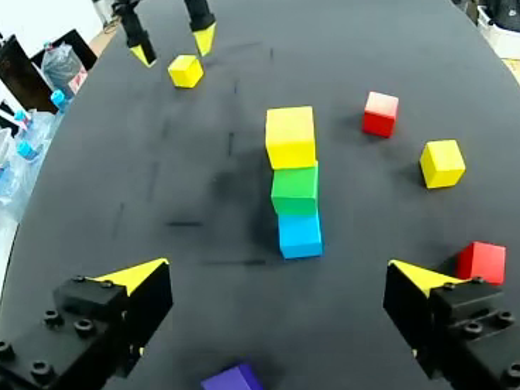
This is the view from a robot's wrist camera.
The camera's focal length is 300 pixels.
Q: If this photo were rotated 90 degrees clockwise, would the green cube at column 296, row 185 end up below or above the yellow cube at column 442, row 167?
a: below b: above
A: b
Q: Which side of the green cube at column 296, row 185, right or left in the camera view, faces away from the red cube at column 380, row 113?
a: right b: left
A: b
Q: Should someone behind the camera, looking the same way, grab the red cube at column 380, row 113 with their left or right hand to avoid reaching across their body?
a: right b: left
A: a
